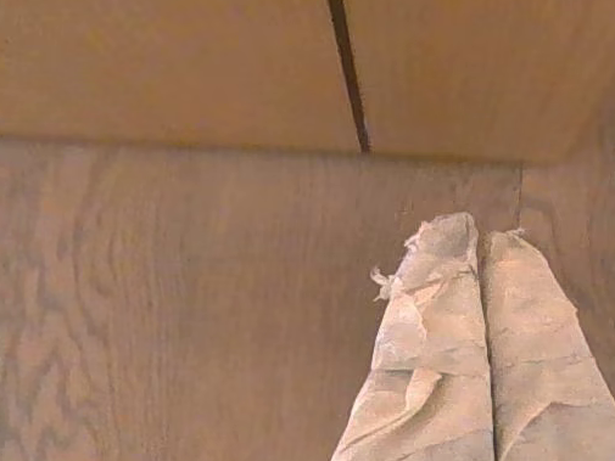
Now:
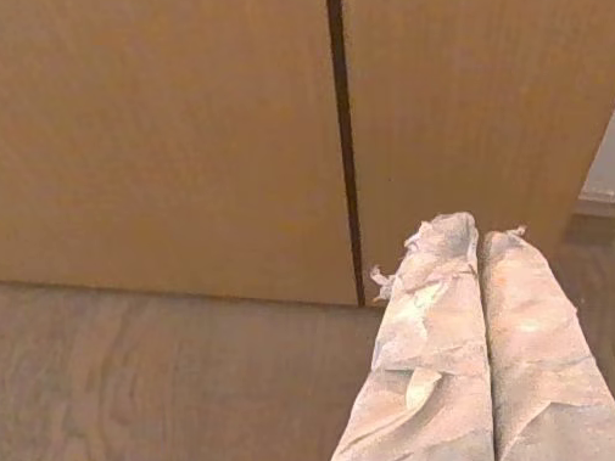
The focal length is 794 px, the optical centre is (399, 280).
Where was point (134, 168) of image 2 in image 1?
[61, 14]
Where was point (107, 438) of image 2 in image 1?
[88, 310]
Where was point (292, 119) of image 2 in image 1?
out of view
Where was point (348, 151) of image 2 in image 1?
out of view
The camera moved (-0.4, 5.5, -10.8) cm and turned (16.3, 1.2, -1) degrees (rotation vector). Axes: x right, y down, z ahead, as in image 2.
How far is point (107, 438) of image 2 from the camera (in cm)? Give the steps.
Match in image 1: (88, 310)
Lens distortion: small
With the camera's turn undone = (88, 310) rotated by (-16.3, -1.2, 1) degrees = (49, 540)
Shift in y = 540 - 438 = 102 px
Pixels from centre = 540 - 280 = 260 px
Depth = (focal length * move down - pixels from centre * move ahead) / shift = (794 * 5.5 - 260 * (-10.8)) / 102 = (4367 - (-2808)) / 102 = 7175 / 102 = 70.3 cm
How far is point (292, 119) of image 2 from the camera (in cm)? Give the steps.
Match in image 1: out of view, so can't triangulate
Depth ≈ 48.5 cm
